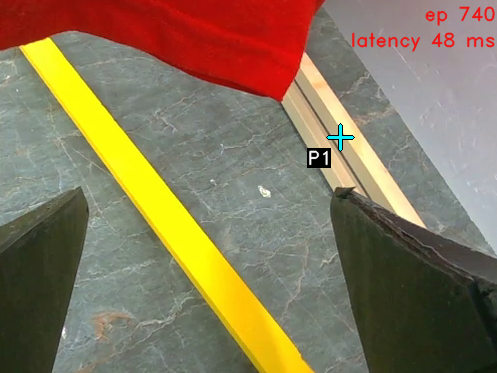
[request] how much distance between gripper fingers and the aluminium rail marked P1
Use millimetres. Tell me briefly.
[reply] 156 millimeters away.
